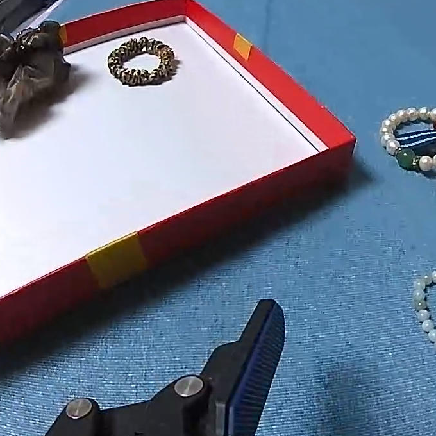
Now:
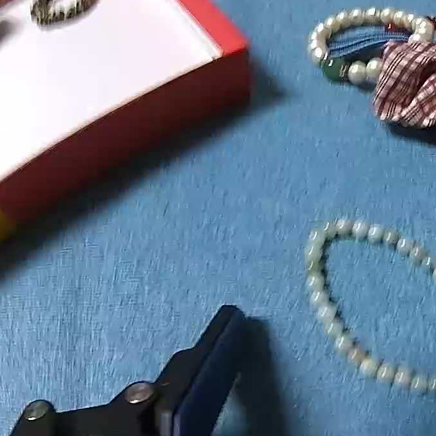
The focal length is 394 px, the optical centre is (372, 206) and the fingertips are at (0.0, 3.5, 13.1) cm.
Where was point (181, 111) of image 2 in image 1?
[298, 186]
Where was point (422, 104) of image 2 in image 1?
out of view
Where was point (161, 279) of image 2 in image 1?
[302, 316]
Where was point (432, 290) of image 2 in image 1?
out of view
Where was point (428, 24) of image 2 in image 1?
out of view
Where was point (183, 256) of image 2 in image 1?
[318, 298]
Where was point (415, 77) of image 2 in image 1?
out of view
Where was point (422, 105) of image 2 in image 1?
out of view
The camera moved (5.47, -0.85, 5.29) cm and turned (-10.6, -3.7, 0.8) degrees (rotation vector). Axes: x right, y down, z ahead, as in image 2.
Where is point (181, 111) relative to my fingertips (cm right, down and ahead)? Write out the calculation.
In image 1: (298, 186)
Lens distortion: too large to triangulate
Depth ~ 14.8 cm
Right of the camera ~ -8.0 cm
Down from the camera ~ -4.0 cm
From the fingertips = (right, down, depth) - fingertips = (-8.0, -4.0, 14.8) - (0.0, 3.5, 13.1) = (-8.0, -7.5, 1.7) cm
Would closing now pinch that exact spot? no
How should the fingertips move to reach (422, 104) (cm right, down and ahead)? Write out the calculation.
In image 1: out of view, so can't triangulate
Depth ~ 15.6 cm
Right of the camera ~ 2.0 cm
Down from the camera ~ -4.2 cm
From the fingertips = (right, down, depth) - fingertips = (2.0, -4.2, 15.6) - (0.0, 3.5, 13.1) = (2.0, -7.7, 2.5) cm
Would closing now pinch that exact spot? no
